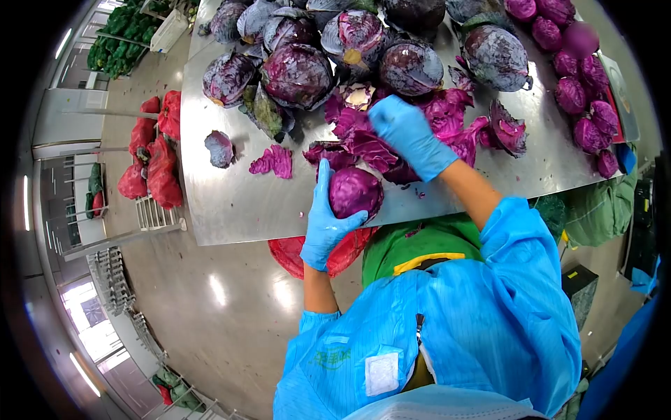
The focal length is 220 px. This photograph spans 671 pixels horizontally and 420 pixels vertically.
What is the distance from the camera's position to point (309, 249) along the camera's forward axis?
360 mm

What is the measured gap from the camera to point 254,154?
0.53 meters

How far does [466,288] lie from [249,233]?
21.21 inches

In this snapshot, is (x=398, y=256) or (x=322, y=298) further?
(x=398, y=256)

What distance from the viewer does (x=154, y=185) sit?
1465 millimetres

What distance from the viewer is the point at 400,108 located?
275 mm

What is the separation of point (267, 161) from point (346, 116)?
0.729 feet

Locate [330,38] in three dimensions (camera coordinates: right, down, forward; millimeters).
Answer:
(-22, -318, 317)

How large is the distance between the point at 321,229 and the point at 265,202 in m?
0.24

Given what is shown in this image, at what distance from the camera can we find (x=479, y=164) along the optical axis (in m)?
0.39

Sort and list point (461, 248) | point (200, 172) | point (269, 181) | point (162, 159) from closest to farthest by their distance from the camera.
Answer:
point (461, 248), point (269, 181), point (200, 172), point (162, 159)

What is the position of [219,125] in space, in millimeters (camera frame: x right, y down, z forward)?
(-371, -243, 542)

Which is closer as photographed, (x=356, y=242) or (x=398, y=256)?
(x=398, y=256)

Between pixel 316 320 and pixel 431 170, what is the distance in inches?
12.72

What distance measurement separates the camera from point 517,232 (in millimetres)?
211

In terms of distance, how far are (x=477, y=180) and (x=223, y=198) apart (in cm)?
62.8

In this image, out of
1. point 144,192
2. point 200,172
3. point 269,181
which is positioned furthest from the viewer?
point 144,192

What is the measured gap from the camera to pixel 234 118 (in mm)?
524

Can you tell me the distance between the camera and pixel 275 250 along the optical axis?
734 millimetres

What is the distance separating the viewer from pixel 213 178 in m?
0.57

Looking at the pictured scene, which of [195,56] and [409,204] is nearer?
[409,204]

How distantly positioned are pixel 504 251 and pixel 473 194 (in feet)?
0.32

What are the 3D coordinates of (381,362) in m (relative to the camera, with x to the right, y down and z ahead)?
(0.028, 0.111, 0.121)
